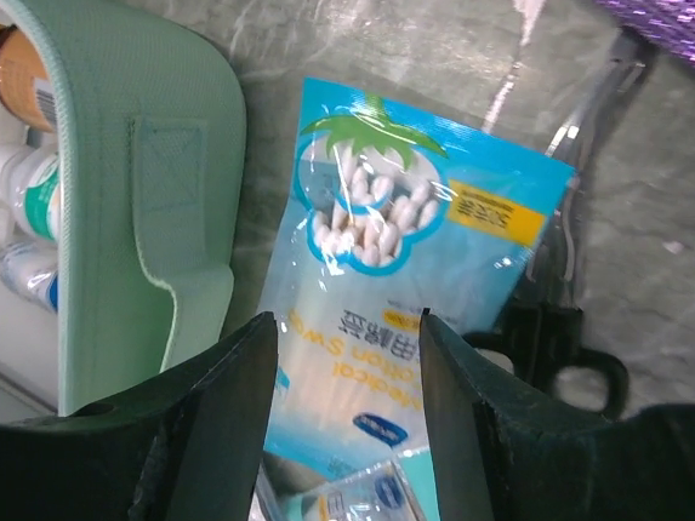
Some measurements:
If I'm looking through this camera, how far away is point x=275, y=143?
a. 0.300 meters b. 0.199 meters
b. 0.199 meters

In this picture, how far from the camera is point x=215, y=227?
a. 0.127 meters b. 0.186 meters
b. 0.186 meters

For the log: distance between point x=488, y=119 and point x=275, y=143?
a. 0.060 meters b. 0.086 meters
b. 0.086 meters

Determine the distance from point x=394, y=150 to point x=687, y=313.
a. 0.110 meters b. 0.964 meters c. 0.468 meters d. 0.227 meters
a. 0.110 meters

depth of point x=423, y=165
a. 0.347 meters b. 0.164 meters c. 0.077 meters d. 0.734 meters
b. 0.164 meters

